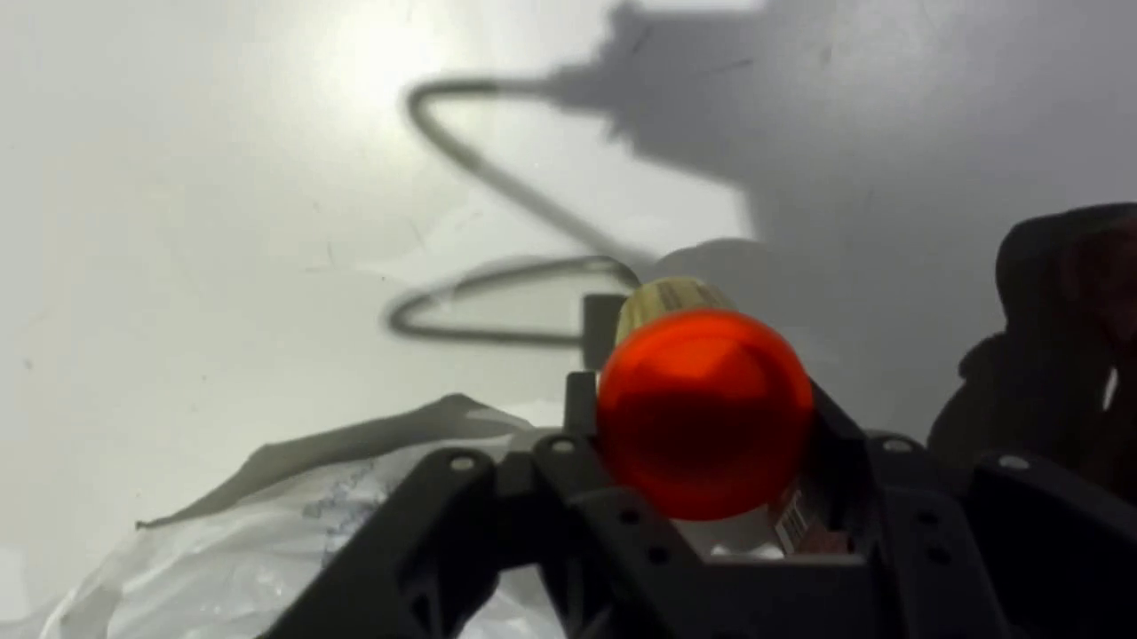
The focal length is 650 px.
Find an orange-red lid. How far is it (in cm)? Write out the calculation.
Position in the image: (705, 407)
Edge pixels: (597, 415), (812, 415)
Apparent size = 812 - 597 = 215 px
Physical size: about 4.8 cm
Depth = focal length * physical size / apparent size = 650 * 4.8 / 215 = 14.5 cm
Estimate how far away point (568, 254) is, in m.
0.234
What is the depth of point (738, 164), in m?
0.223
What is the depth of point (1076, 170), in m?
0.223
